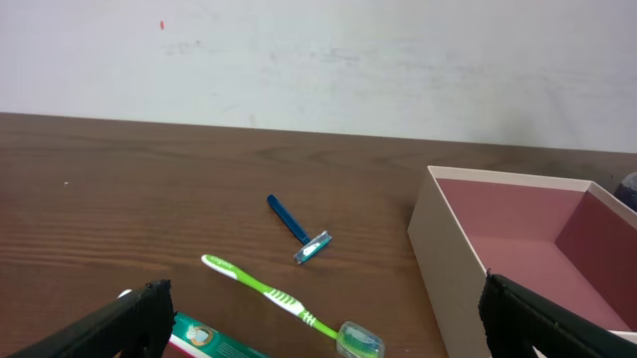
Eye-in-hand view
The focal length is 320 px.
### Moving the blue ribbed handle @ (277,207) and the green-and-white toothbrush @ (359,343) only sideways so that one eclipses the other as seen from the camera, which does the eclipsing, the green-and-white toothbrush @ (359,343) or the blue ribbed handle @ (277,207)?
the green-and-white toothbrush

### To line up the gripper with the blue ribbed handle @ (277,207), which way, right or left, should the gripper be moved in the camera's view?
left

### Printing this photo line by line beginning at the top, would the green-and-white toothbrush @ (359,343) start printing earlier than the blue ribbed handle @ (277,207)?
no

### Treating the image as a 2D array with row 0 at the bottom, is the green-and-white toothbrush @ (359,343) in a lower-numbered row than the blue ribbed handle @ (277,207)?
yes

